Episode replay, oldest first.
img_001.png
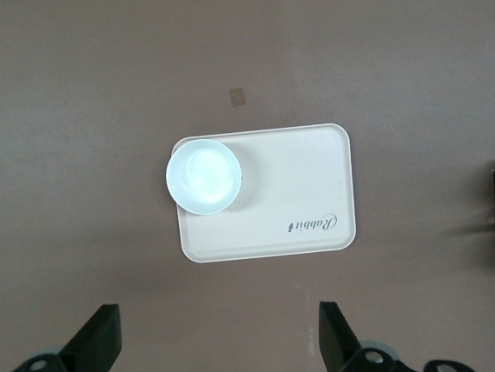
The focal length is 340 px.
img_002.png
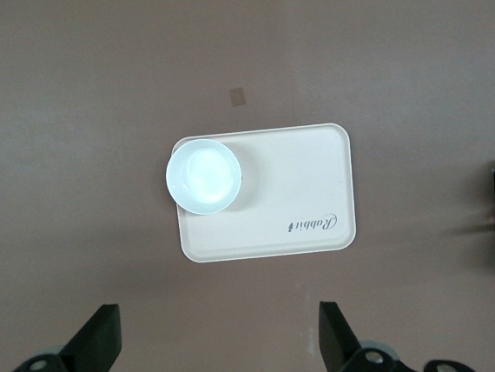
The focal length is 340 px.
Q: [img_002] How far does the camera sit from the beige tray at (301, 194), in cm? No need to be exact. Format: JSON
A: {"result_cm": 59}
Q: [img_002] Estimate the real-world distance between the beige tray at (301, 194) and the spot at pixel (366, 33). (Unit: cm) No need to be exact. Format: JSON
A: {"result_cm": 30}
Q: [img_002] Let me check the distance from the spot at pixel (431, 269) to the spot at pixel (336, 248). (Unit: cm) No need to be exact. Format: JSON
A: {"result_cm": 17}
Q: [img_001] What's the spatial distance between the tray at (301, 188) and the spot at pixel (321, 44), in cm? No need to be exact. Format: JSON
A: {"result_cm": 25}
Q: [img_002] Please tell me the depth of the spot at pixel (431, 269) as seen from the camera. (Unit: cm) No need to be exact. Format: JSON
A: {"result_cm": 60}
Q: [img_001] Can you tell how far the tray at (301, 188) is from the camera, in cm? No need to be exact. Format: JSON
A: {"result_cm": 59}
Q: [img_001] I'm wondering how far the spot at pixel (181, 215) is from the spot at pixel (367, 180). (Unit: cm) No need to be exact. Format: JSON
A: {"result_cm": 33}
